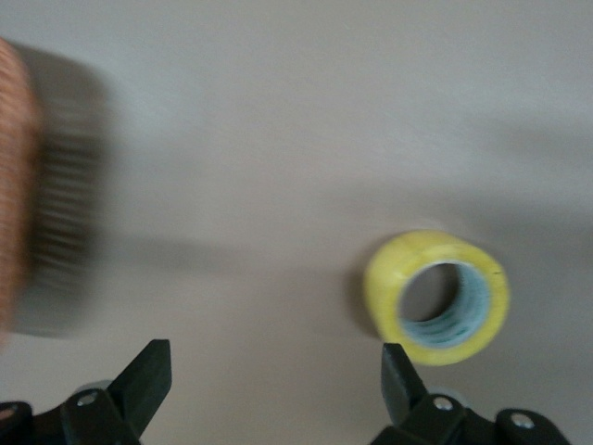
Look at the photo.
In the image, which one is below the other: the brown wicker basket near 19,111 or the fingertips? In the image, the fingertips are below the brown wicker basket near 19,111.
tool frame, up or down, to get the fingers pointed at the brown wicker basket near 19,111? In the end effector's frame, the vertical direction toward the brown wicker basket near 19,111 is up.
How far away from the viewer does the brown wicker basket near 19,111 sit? The camera is 23.2cm from the brown wicker basket near 19,111.
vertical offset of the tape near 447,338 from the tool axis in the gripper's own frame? In gripper coordinates, the vertical correction needed to align with the tape near 447,338 is 5.1cm down.
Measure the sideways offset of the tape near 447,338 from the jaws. Around 14.2cm to the right.
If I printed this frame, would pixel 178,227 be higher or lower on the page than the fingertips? In the frame, pixel 178,227 appears higher than the fingertips.
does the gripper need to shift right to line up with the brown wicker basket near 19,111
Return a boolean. false
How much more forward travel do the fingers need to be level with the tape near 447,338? Roughly 15.0cm.
